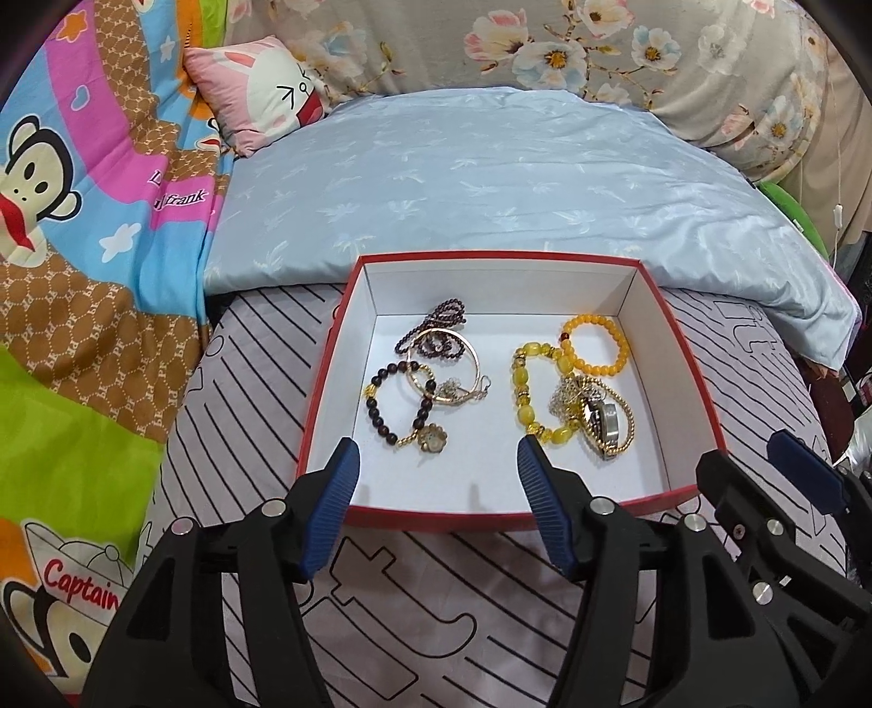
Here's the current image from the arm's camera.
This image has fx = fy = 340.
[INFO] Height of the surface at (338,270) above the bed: 25 millimeters
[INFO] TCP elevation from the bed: 81 millimeters
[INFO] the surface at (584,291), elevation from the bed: 27 millimeters
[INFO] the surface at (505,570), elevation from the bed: 0 millimeters
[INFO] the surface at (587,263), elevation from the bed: 54 millimeters
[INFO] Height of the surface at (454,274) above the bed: 41 millimeters
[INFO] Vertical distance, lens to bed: 206 millimeters
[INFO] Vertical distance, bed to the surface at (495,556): 0 millimeters
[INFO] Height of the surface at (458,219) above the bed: 33 millimeters
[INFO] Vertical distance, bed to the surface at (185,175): 106 millimeters
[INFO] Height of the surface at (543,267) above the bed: 49 millimeters
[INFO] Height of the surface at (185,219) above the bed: 73 millimeters
